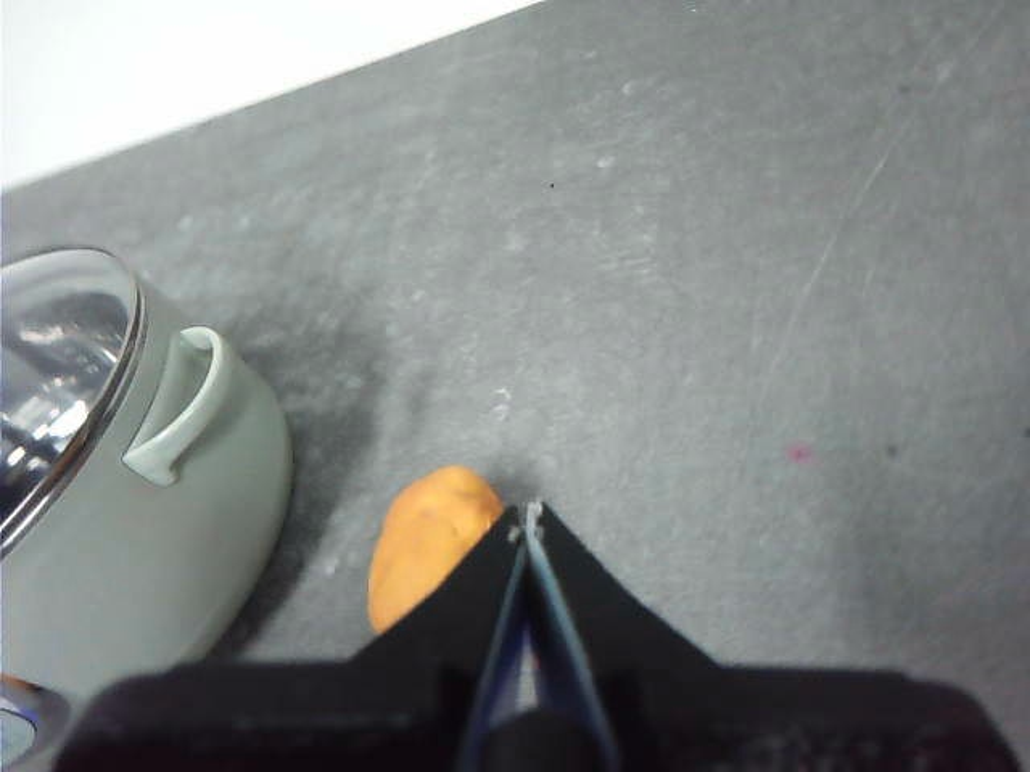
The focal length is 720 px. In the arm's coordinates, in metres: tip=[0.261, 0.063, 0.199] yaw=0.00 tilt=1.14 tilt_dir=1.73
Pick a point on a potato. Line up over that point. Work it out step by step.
Potato: pixel (427, 539)
Where the gripper would land: below the picture
Gap right in the picture ≈ -0.085 m
Gap up in the picture ≈ 0.083 m
Picture right, in the arm's axes = (cos(yaw), sin(yaw)) = (cos(0.00), sin(0.00)) = (1.000, 0.000)
Picture up, in the arm's axes = (-sin(yaw), cos(yaw)) = (0.000, 1.000)
Move = gap right * picture right + gap up * picture up = -0.085 * (1.000, 0.000) + 0.083 * (0.000, 1.000) = (-0.085, 0.083) m
Target = tip + move = (0.261, 0.063) + (-0.085, 0.083) = (0.176, 0.146) m
Distance to move = sqrt((-0.085)^2 + 0.083^2) = 0.119 m
Already lined up (within 0.02 m)? 0.119 >= 0.02, so no
